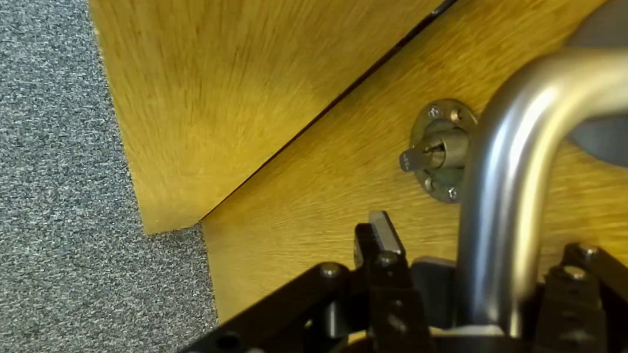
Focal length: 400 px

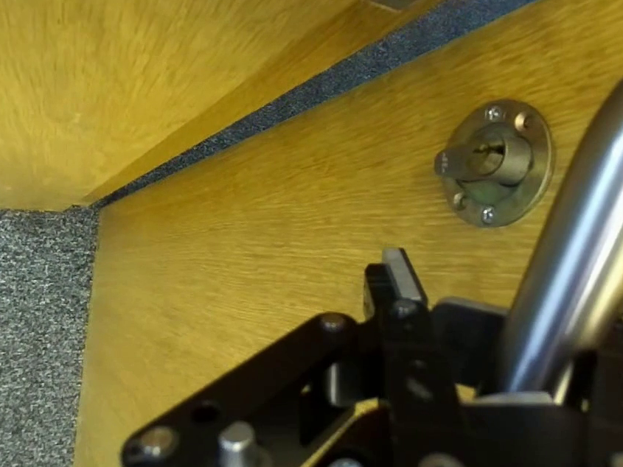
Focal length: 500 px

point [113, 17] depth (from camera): 174 millimetres
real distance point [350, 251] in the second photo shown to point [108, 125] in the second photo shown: 172 millimetres
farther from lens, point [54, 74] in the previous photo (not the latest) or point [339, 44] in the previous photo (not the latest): Point [54, 74] in the previous photo (not the latest)
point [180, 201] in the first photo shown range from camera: 506 millimetres
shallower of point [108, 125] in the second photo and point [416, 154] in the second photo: Point [416, 154] in the second photo
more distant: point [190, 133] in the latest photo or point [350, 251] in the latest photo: Point [190, 133] in the latest photo
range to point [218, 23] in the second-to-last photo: 132 millimetres
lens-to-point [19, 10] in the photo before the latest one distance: 974 millimetres
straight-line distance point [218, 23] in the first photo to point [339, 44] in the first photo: 56 millimetres
